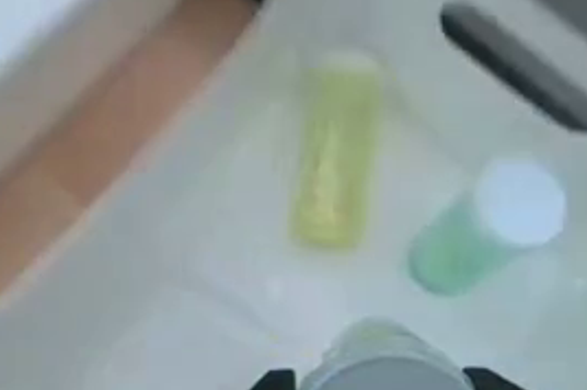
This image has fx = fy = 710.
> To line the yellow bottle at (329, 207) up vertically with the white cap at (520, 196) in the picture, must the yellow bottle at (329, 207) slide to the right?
yes
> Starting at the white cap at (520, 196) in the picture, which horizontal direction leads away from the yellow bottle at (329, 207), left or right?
right
